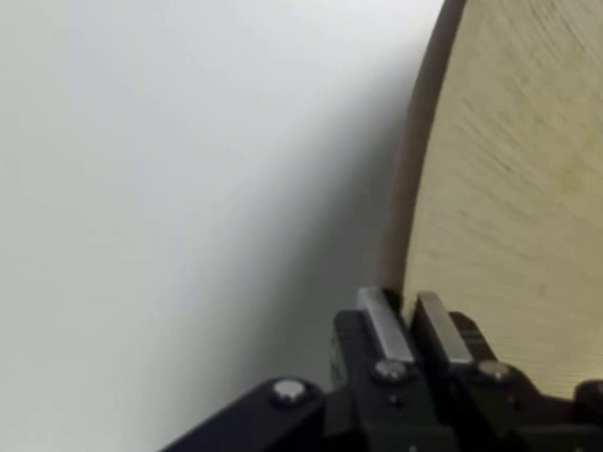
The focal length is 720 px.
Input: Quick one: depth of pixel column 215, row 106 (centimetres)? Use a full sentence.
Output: Pixel column 215, row 106 sits 29.6 centimetres from the camera.
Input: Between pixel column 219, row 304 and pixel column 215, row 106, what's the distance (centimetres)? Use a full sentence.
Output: Pixel column 215, row 106 lies at a distance from pixel column 219, row 304 of about 8.2 centimetres.
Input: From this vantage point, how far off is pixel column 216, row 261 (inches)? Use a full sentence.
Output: Pixel column 216, row 261 is at a depth of 11.5 inches.
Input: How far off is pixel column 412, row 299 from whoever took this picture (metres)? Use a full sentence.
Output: Along the camera's viewing axis, pixel column 412, row 299 is 0.167 metres out.
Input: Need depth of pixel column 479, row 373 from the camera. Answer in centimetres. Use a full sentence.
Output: In camera coordinates, pixel column 479, row 373 has a depth of 12.8 centimetres.
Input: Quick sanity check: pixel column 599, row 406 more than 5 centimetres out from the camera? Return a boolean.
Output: True
